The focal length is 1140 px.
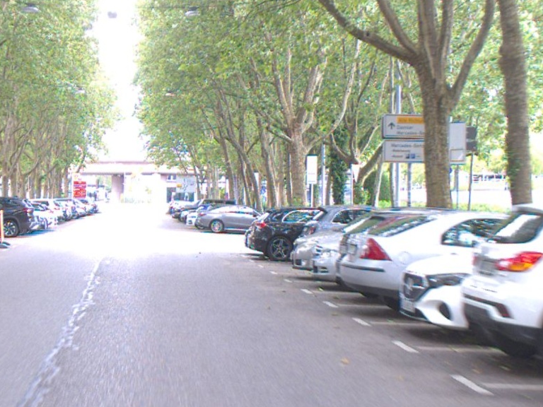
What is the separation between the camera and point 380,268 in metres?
15.7

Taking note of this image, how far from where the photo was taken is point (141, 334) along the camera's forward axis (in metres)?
12.8

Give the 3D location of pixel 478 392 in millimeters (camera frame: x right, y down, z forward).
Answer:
(1636, 1439, 9295)

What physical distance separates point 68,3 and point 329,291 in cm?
3429

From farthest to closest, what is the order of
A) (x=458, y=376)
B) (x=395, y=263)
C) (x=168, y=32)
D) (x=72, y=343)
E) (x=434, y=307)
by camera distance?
(x=168, y=32) > (x=395, y=263) > (x=434, y=307) > (x=72, y=343) > (x=458, y=376)

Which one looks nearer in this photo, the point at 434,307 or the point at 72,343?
the point at 72,343

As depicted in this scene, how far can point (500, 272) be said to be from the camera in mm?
11298

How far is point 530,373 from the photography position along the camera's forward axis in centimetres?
1069

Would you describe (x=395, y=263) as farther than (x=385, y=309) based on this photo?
No

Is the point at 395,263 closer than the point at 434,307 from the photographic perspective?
No

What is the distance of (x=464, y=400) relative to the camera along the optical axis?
8.98 meters

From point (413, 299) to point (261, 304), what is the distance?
386 cm

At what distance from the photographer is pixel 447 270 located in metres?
13.4

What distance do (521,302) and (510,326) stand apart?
0.36m

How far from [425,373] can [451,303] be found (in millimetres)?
2823

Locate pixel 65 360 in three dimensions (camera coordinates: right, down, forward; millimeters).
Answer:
(-1917, 1391, 10531)

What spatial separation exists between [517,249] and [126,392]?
4179 millimetres

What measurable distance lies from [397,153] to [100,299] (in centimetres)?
2031

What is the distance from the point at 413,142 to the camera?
36.5 metres

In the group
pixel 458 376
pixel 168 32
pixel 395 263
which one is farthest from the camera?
pixel 168 32

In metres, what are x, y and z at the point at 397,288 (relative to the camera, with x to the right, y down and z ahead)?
(1.71, 1.10, 15.75)

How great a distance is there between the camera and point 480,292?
11.5 m

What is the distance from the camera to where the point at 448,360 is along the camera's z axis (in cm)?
1142
